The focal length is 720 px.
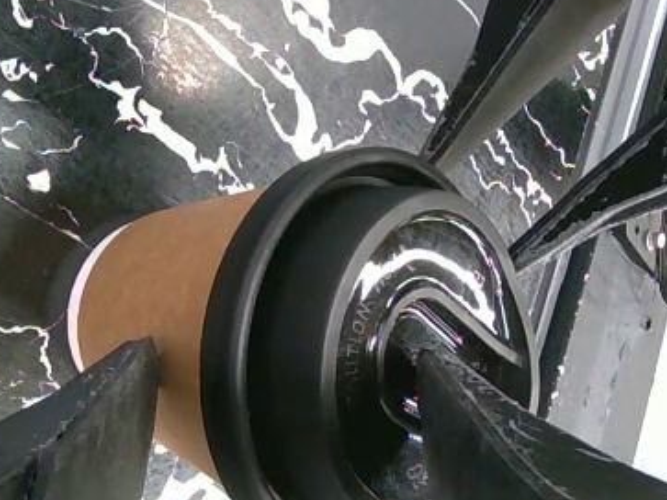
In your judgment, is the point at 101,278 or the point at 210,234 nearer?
the point at 210,234

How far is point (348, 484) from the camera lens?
12.7 cm

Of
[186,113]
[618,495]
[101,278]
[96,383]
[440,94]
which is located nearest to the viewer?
[618,495]

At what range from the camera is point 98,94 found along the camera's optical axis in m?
0.204

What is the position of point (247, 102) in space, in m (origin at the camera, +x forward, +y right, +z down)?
(0.242, -0.029, -0.050)

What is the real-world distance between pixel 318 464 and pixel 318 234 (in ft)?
0.136

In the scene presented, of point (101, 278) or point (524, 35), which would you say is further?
point (101, 278)

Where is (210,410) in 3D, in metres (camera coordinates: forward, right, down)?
(0.126, -0.022, 0.029)

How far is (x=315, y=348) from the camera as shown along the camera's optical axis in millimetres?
123

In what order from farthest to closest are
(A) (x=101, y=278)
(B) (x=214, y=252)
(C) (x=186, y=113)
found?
(C) (x=186, y=113)
(A) (x=101, y=278)
(B) (x=214, y=252)

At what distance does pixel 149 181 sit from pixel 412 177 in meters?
0.093

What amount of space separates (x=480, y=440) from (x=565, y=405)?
0.332 metres

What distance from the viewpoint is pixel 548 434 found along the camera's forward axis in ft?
0.319

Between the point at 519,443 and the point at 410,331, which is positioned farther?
the point at 410,331

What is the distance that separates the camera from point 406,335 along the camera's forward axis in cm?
14.4

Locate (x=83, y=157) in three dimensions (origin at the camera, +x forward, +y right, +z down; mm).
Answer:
(202, -71, -26)

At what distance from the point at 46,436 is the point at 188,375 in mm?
47

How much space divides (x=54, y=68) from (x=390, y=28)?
5.75 inches

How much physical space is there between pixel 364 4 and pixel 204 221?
160 mm

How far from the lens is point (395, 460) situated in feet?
0.456

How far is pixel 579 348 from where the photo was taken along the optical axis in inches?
16.41

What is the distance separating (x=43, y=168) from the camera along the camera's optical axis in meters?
0.193

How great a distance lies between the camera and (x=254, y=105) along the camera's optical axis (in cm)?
24.5
